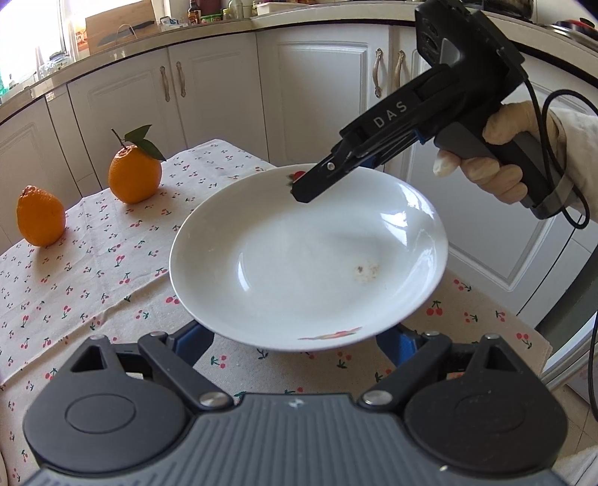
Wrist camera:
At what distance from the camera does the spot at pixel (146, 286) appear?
Looks like 22.9 cm.
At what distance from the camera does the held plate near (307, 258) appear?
Looks like 18.8 cm.
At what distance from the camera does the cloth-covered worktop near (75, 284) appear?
Looks like 23.8 cm.
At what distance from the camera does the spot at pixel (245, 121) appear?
Looks like 110.1 cm.
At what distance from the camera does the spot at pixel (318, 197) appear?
Looks like 22.5 cm.
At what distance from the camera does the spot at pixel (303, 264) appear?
Looks like 18.5 cm.
